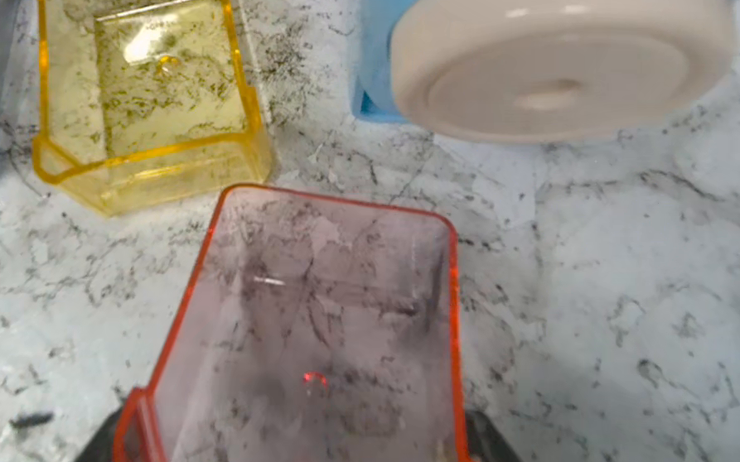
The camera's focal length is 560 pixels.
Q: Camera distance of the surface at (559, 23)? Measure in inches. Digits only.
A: 2.9
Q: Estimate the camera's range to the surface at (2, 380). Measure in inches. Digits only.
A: 5.1
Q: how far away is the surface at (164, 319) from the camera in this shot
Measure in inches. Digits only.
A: 5.3
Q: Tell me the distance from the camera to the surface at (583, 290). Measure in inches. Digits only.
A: 5.7
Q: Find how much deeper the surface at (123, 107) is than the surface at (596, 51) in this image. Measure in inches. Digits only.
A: 2.4
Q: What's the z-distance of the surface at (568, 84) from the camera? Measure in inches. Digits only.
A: 3.7
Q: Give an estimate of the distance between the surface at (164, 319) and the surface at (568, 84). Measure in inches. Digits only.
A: 4.0
